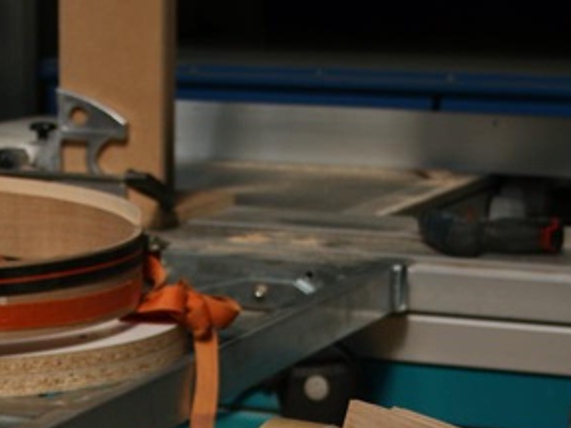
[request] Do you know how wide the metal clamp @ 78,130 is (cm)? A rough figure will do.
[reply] About 9 centimeters
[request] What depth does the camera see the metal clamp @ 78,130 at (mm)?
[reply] About 2515 millimeters
